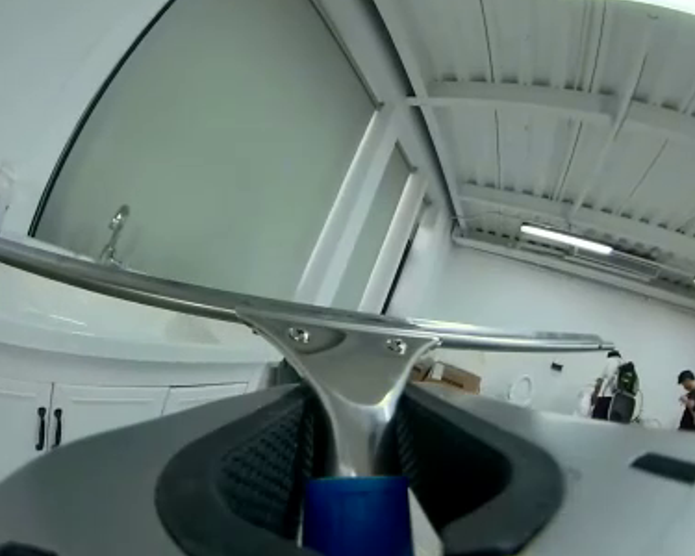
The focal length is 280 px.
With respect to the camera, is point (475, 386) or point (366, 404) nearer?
point (366, 404)

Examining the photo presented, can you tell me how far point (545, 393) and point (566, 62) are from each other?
448.8 cm

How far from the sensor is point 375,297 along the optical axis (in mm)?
2949

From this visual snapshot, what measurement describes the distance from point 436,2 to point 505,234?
3948mm

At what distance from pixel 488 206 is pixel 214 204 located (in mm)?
3758

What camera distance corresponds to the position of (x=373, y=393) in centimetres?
9.4

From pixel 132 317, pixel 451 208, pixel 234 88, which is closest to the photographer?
pixel 132 317

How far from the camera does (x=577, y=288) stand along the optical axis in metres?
3.839

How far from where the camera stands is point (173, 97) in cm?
92.7

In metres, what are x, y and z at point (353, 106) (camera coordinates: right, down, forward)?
(0.038, -1.277, 1.859)

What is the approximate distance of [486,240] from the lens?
4530mm

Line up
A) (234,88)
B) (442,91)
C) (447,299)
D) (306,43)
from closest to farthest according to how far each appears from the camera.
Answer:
(234,88) < (306,43) < (442,91) < (447,299)

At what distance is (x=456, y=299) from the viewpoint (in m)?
4.666

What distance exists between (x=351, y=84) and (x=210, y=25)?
1119 millimetres

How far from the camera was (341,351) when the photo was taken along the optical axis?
107mm

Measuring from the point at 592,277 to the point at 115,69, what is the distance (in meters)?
5.470

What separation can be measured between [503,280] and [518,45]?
3.771 meters

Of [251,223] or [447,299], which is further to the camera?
[447,299]

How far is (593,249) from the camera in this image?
2752mm

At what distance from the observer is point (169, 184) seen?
107.2 centimetres

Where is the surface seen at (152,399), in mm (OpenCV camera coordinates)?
(-527, 342, 659)

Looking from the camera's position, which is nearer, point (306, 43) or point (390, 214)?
point (306, 43)

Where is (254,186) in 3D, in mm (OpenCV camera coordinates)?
(-515, -501, 1453)
